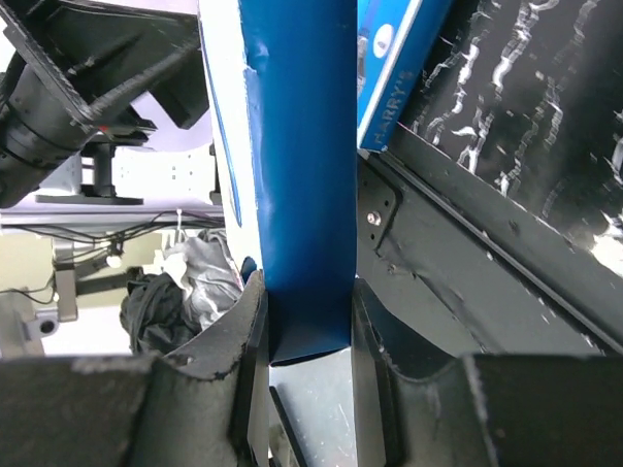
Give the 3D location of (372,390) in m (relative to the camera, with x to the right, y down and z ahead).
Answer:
(0.011, 0.028, 0.072)

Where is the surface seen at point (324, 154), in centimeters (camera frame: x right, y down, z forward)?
(0.4, -2.2, 11.0)

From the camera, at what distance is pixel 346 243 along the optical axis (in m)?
0.12

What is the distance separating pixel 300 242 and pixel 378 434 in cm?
6.1

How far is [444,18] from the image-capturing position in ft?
1.08

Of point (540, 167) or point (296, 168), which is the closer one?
point (296, 168)

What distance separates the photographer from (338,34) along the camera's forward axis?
0.10 meters

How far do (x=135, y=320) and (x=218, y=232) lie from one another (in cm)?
20.4

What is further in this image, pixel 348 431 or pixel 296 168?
pixel 348 431

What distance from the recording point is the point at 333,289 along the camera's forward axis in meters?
0.12

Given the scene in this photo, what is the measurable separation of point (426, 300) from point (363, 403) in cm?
28.2

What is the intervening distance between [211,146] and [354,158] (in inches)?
12.70

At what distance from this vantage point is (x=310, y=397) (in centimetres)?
55.1

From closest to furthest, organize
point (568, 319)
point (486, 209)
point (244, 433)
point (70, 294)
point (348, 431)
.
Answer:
point (244, 433)
point (568, 319)
point (486, 209)
point (348, 431)
point (70, 294)

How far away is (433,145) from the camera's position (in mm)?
351

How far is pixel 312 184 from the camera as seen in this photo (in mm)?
112

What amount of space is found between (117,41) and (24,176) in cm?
13.3

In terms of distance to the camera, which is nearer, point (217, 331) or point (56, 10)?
point (217, 331)

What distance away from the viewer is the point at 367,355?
3.24 inches

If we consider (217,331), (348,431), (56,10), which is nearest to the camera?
(217,331)

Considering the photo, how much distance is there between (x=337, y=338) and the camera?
0.13m

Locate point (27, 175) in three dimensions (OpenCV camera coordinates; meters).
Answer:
(-0.200, -0.041, 0.286)

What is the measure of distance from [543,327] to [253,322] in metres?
0.24
